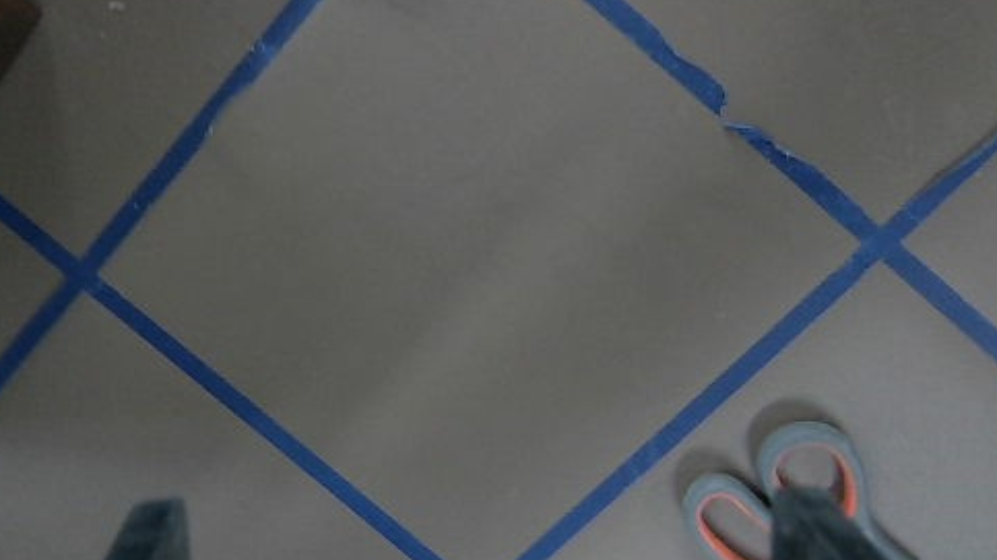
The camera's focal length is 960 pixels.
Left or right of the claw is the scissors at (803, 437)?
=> right
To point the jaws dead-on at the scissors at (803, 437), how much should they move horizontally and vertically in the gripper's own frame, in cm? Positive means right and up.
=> (15.2, -7.6)
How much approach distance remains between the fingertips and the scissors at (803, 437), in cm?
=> 23.0
